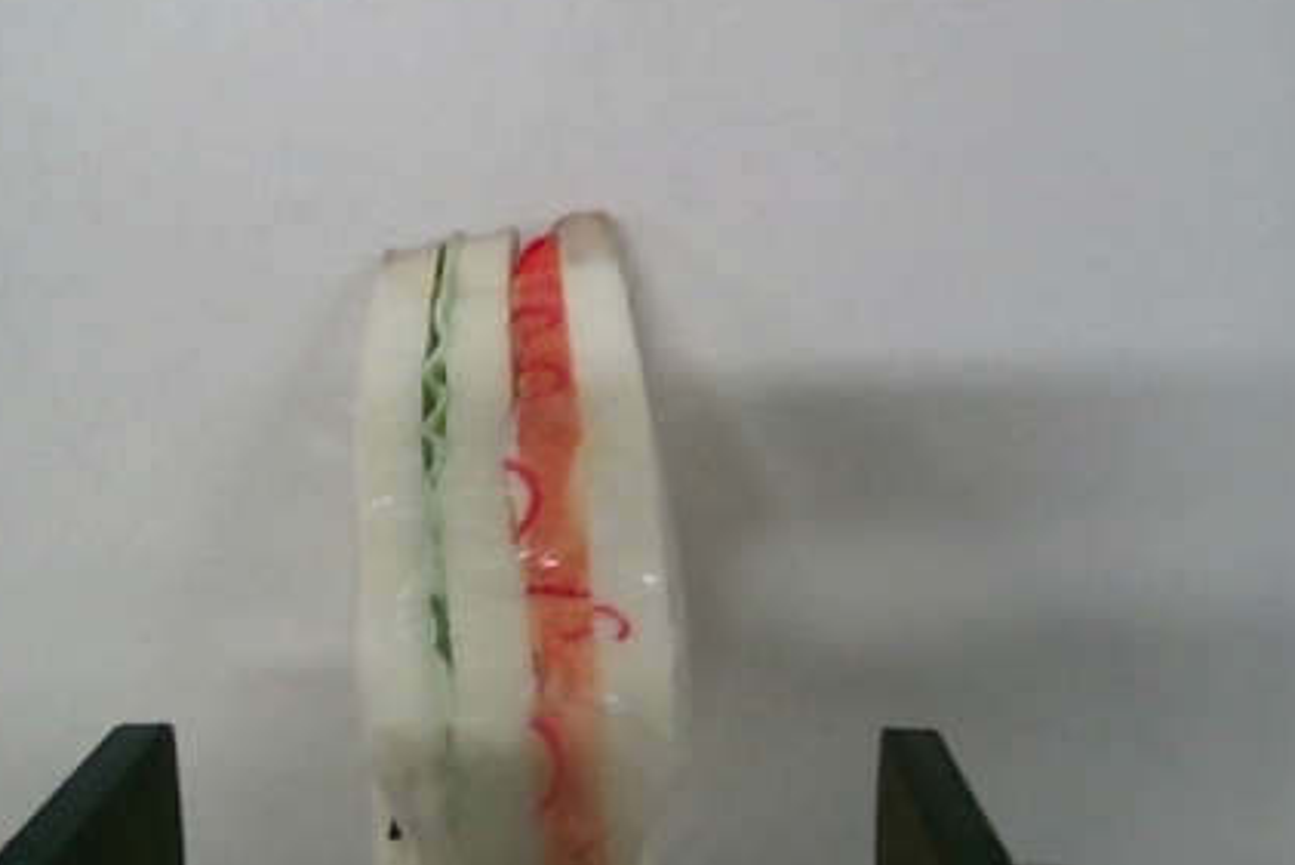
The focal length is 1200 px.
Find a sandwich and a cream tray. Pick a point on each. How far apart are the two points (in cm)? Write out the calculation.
Sandwich: pixel (518, 623), depth ≈ 17.9 cm
Cream tray: pixel (1108, 226), depth ≈ 23.9 cm
Gap in the image plane ≈ 13.1 cm
Depth gap = 23.9 − 17.9 = 6.0 cm
Straight-line distance = √(gap in the image plane² + depth gap²) = √(13.1² + 6.0²) = 14.4 cm
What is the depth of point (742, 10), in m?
0.231
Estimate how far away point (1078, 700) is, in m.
0.253
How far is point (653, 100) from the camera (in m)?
0.233
